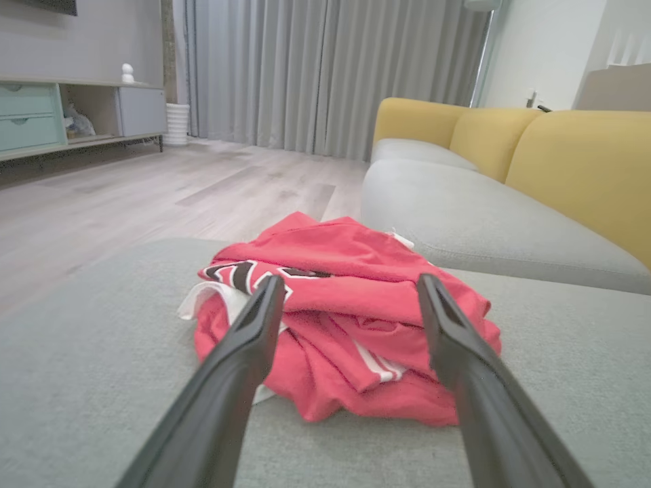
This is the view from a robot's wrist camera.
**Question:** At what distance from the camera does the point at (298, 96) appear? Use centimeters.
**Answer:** 352.2 centimeters

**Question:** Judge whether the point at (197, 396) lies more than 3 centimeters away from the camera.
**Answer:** yes

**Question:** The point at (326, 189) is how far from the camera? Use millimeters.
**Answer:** 2286 millimeters

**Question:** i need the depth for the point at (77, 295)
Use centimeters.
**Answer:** 32.0 centimeters

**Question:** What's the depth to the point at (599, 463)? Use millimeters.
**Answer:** 178 millimeters

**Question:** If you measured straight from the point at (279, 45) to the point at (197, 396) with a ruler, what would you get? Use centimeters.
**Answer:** 389.3 centimeters

